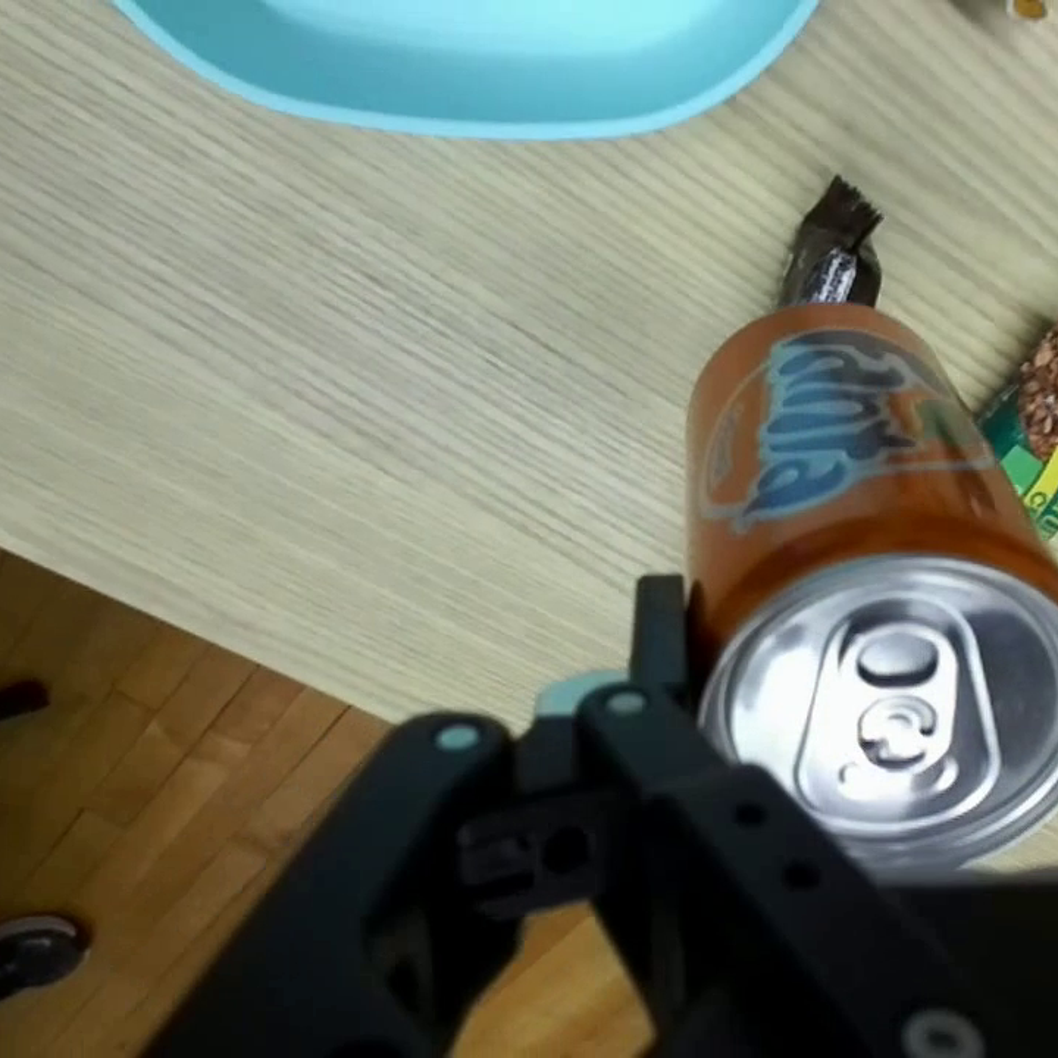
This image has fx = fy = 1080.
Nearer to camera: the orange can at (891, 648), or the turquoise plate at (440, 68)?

orange can

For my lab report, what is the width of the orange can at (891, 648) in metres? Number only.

0.052

